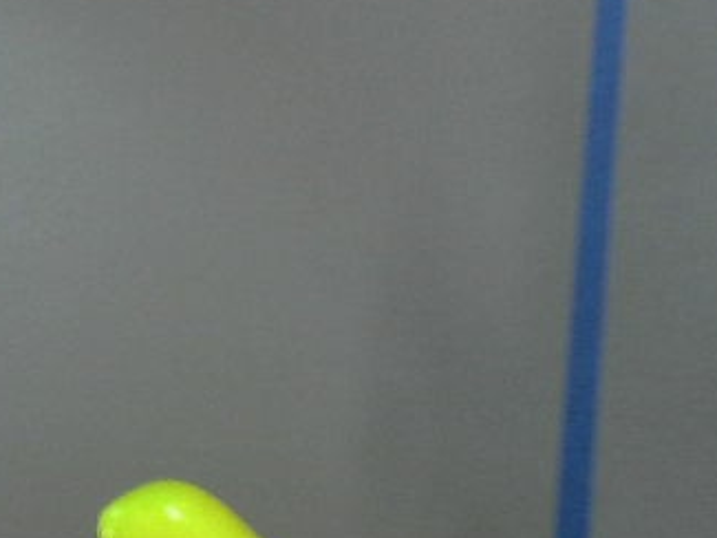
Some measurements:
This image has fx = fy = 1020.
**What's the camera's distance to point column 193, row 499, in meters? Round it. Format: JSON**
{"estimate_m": 0.16}

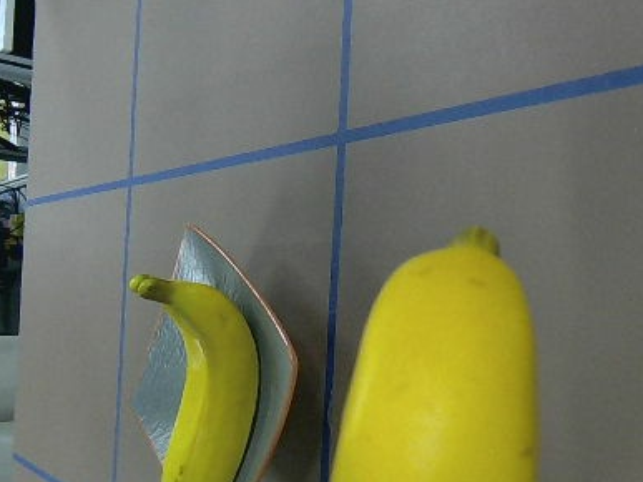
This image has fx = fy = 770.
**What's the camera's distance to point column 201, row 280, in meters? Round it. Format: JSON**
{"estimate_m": 0.65}

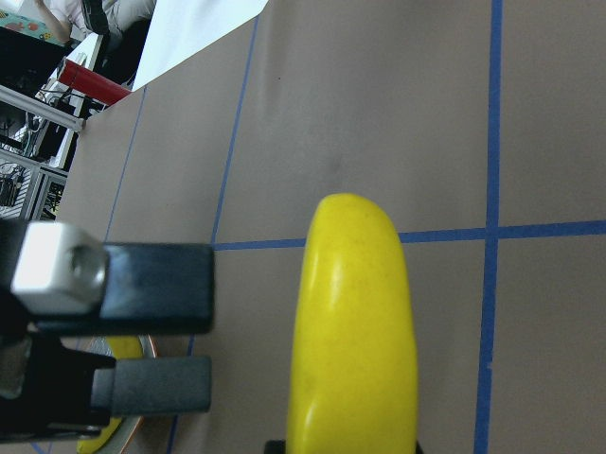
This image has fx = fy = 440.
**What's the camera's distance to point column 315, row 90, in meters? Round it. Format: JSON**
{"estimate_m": 0.56}

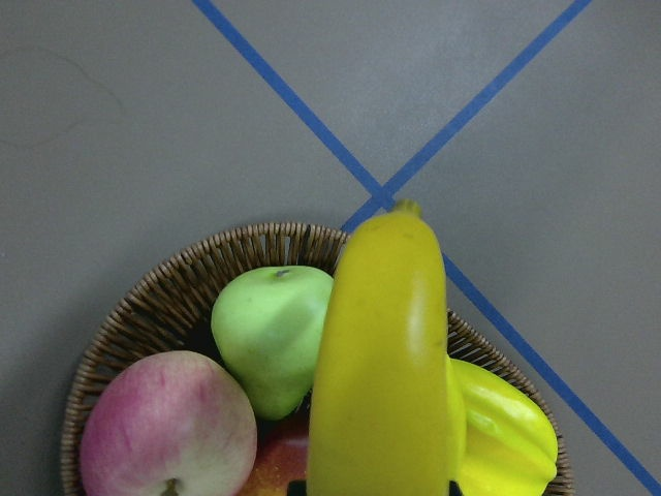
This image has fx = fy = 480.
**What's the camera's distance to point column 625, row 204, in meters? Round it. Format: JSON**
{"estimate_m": 0.39}

